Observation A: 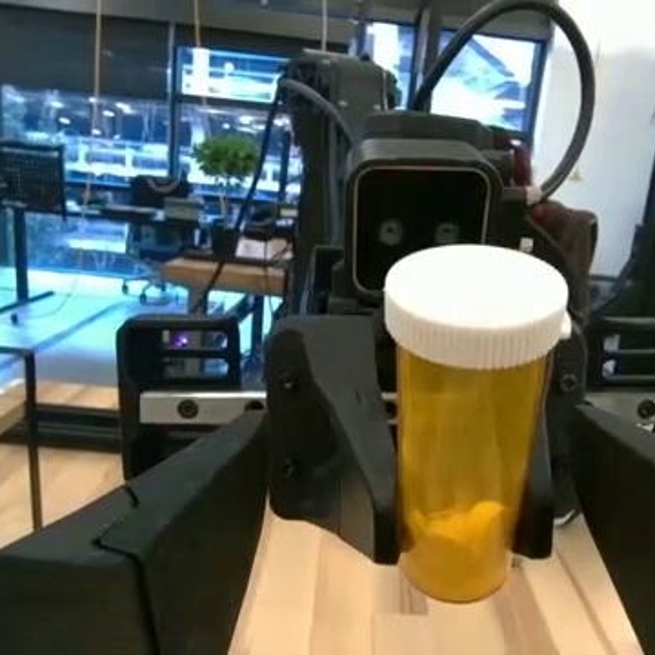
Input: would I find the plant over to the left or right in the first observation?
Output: left
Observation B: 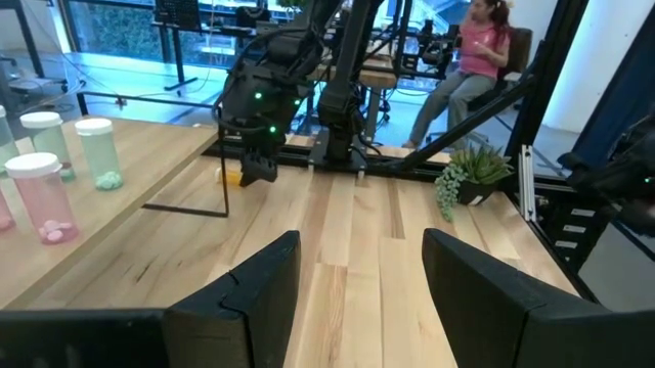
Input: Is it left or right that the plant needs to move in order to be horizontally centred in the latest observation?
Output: left
